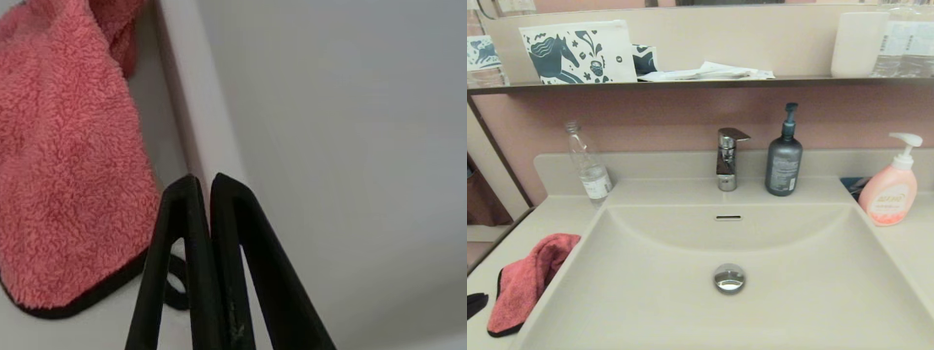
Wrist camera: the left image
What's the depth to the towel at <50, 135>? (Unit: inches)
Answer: 8.1 in
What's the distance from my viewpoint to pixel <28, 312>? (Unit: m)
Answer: 0.243 m
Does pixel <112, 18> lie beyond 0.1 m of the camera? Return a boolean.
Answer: true
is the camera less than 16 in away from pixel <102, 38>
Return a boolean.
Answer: true
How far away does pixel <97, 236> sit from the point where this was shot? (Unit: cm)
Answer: 23.0 cm
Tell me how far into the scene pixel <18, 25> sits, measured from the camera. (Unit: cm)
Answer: 26.4 cm
